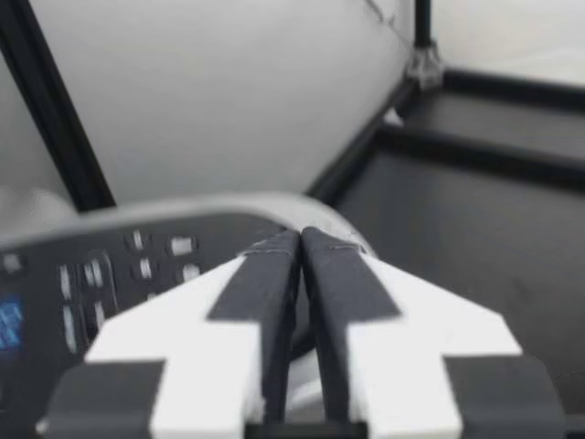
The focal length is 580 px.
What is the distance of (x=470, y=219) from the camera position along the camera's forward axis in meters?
0.588

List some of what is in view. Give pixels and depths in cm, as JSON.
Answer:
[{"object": "lid", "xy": [138, 257], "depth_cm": 18.7}]

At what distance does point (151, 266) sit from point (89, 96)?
219 mm

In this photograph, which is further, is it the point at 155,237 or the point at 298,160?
the point at 298,160

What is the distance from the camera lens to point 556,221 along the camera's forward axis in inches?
22.48

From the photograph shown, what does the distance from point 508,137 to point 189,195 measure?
1.283 feet

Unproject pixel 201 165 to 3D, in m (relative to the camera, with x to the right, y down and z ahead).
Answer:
(-0.088, -0.041, 0.472)

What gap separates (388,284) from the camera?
0.270 feet

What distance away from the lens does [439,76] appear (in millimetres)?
770

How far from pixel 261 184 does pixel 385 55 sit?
0.252 metres

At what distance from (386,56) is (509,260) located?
0.292 m

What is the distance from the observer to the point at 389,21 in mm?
677

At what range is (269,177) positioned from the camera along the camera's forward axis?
0.558 metres

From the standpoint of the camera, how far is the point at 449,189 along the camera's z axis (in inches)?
24.63

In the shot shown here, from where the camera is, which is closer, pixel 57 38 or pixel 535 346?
pixel 57 38

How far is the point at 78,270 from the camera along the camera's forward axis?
182 mm

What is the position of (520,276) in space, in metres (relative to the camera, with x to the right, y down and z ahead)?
(0.190, 0.055, 0.528)

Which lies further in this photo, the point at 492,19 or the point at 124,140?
the point at 492,19
